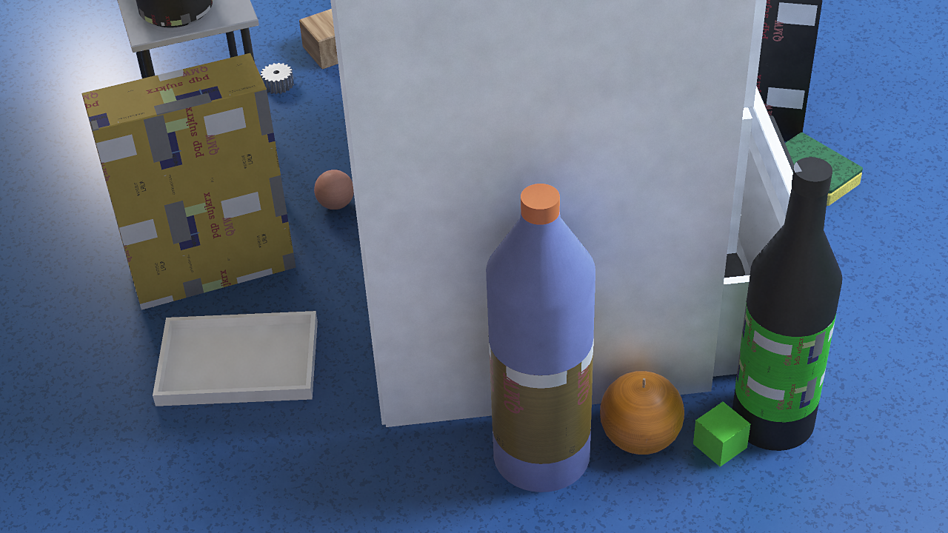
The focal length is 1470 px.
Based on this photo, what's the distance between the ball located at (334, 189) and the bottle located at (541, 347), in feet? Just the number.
1.5
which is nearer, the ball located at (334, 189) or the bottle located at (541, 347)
bottle
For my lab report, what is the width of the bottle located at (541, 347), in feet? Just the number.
0.3
